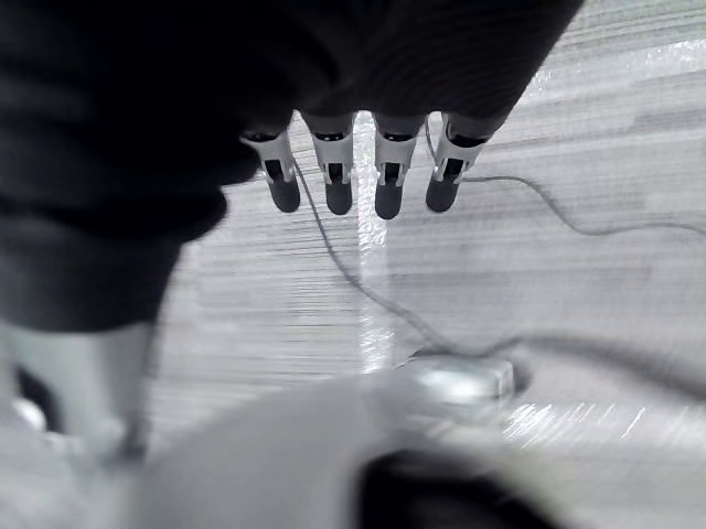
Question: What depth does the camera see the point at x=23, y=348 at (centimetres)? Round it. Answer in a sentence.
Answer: It's about 7 cm away.

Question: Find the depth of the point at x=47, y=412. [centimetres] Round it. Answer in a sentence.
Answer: It's about 10 cm away.

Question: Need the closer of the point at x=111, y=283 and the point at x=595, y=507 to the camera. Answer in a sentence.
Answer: The point at x=111, y=283 is the nearer one.

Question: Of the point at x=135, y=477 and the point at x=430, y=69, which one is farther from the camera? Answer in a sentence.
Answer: That would be the point at x=135, y=477.

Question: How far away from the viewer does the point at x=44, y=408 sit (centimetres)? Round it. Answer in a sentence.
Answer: I'd estimate 10 cm.

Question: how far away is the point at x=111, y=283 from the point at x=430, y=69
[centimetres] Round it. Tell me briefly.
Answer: Straight line: 8 cm.

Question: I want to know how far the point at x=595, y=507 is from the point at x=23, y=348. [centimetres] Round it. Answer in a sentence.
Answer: My estimate is 32 cm.

